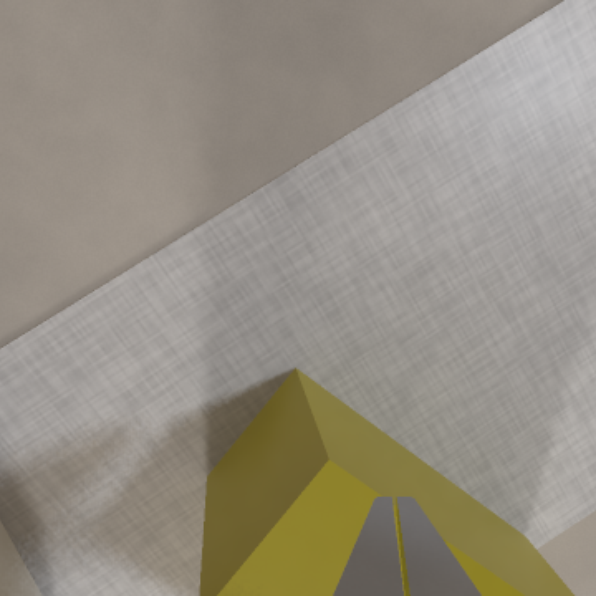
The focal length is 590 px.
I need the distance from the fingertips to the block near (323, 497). about 1.6 in
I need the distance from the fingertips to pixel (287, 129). about 5.7 in
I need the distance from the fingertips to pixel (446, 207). about 5.5 in
